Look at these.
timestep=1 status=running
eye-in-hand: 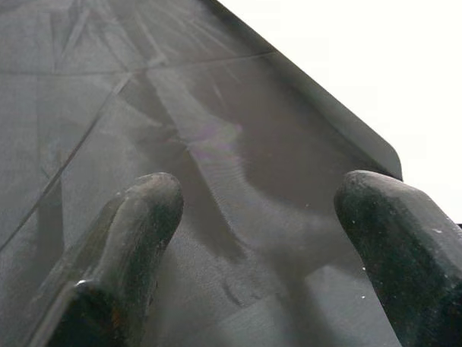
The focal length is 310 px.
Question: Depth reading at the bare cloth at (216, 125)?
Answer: The camera is 8.5 inches from the bare cloth at (216, 125).

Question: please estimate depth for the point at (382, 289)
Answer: The point at (382, 289) sits about 3.0 inches away.

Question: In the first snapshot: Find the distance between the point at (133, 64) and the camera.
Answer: 10.6 inches, roughly.

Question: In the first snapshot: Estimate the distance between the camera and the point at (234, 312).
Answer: Its depth is about 5.1 inches.

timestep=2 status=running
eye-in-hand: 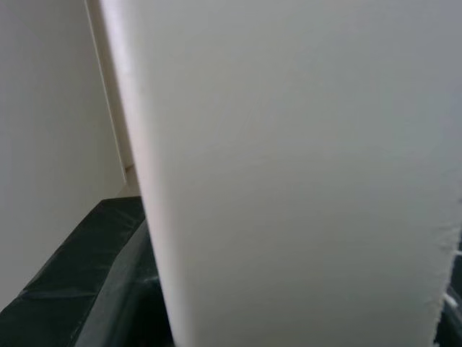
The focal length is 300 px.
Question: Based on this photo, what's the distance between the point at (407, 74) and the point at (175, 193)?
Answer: Estimated: 1.5 inches.

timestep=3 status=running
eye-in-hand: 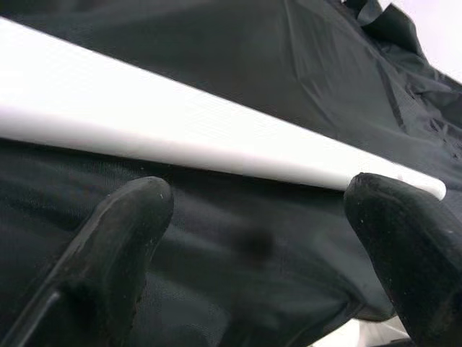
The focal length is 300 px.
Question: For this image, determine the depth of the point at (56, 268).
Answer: I'd estimate 2.2 inches.

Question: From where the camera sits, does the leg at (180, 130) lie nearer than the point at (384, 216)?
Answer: Nope.

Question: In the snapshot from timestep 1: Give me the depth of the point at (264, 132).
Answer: 8.4 inches from the camera.

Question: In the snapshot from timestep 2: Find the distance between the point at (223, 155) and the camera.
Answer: The point at (223, 155) sits about 1.7 inches away.

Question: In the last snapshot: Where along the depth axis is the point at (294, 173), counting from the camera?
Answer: Roughly 5.2 inches.

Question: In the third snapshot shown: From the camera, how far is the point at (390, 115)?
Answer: Estimated at 13.2 inches.

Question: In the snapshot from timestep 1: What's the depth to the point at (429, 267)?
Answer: Roughly 2.4 inches.

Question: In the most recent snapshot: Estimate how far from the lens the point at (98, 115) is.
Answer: Estimated at 3.6 inches.

